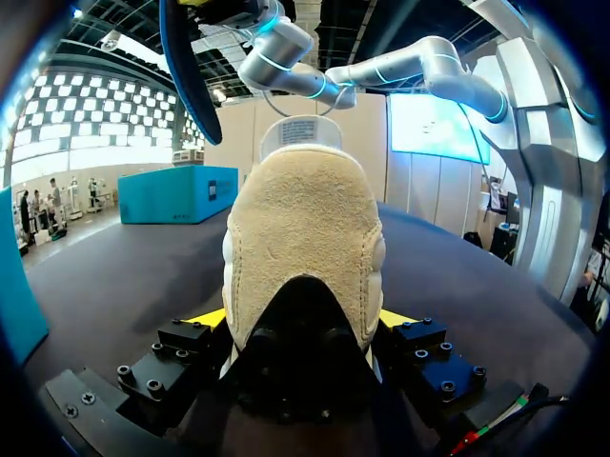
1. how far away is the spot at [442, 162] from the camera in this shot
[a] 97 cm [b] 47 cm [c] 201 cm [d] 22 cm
c
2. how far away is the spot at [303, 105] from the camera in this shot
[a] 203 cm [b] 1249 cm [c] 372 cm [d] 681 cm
a
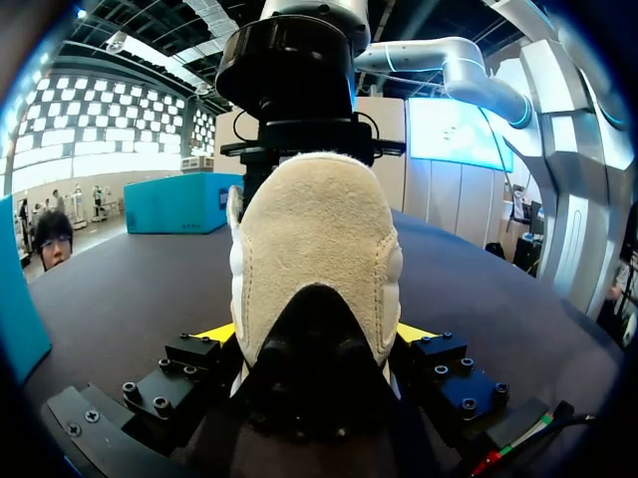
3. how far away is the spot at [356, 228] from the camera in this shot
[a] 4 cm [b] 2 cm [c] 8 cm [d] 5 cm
c
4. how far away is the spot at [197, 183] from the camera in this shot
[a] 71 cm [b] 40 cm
b
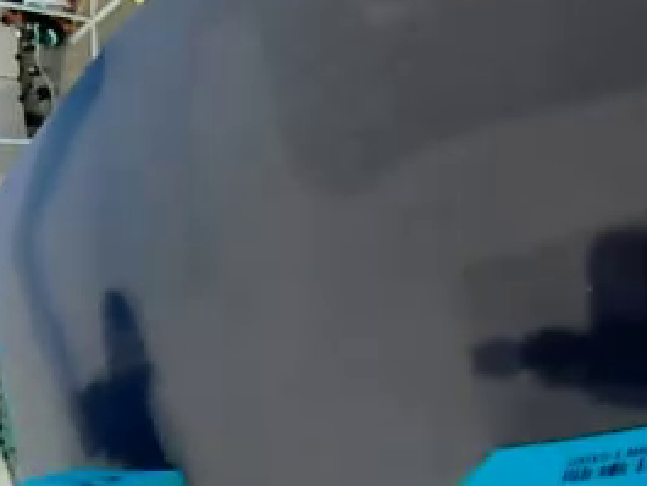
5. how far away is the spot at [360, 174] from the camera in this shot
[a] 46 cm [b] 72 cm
a
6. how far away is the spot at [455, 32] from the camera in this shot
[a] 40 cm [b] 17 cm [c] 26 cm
a
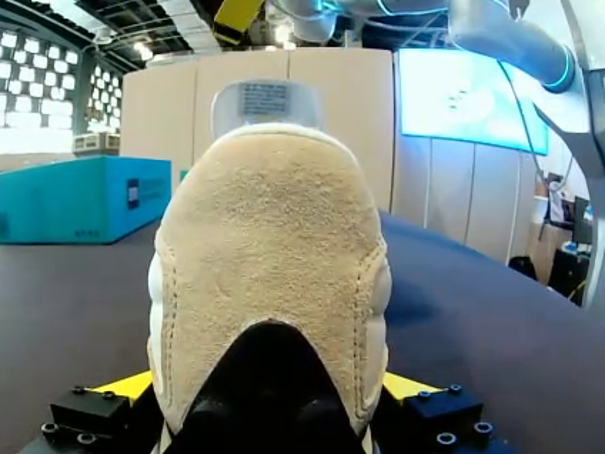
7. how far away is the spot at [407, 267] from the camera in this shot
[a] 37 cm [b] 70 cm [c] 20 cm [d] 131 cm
a
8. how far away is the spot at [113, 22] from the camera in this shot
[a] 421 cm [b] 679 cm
a
